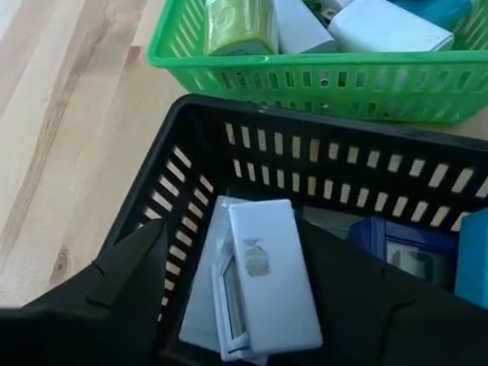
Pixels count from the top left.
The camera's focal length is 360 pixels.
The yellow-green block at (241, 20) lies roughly 0.09 m from the fingertips.
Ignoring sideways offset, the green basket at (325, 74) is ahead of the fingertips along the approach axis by 0.05 m.
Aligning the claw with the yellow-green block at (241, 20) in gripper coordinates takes 0.01 m to the right and 0.06 m up.
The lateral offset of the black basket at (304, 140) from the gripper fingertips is 0.03 m to the right.
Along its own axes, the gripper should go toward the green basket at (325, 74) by 0.04 m to the right and 0.04 m up.
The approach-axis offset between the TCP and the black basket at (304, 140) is 0.03 m.
